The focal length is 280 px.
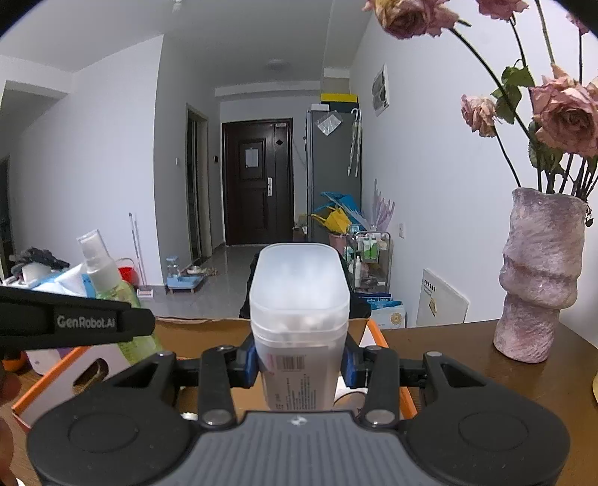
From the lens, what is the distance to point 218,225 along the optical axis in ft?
14.30

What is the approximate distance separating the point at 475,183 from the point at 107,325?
41.93 inches

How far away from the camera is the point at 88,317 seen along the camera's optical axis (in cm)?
8.3

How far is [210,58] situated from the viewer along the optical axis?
2628mm

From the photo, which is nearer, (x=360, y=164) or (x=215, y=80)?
(x=360, y=164)

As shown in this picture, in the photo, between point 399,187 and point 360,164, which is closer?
point 399,187

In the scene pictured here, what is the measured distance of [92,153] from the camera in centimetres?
210.7

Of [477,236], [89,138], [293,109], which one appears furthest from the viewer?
[293,109]

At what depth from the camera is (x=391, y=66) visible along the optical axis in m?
1.45

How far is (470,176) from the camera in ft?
2.75

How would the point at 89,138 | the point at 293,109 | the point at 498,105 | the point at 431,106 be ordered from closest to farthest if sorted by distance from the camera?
the point at 498,105
the point at 431,106
the point at 89,138
the point at 293,109

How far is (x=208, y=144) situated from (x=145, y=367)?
167.74 inches

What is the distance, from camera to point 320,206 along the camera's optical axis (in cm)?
276.9

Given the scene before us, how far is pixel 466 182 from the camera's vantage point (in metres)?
0.88

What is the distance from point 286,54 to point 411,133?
2501 mm

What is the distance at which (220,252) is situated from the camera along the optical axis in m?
4.14

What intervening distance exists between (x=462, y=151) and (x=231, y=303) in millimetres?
2090

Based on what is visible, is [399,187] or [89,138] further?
[89,138]

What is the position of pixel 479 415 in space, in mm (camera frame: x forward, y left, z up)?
(49, -43, -34)

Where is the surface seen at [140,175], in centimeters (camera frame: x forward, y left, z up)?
(223.3, 151.9, 89.9)

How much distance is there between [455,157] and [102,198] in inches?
116.58

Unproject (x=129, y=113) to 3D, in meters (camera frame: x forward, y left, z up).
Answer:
(2.038, 1.679, 1.535)

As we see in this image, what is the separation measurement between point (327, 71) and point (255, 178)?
2094 mm
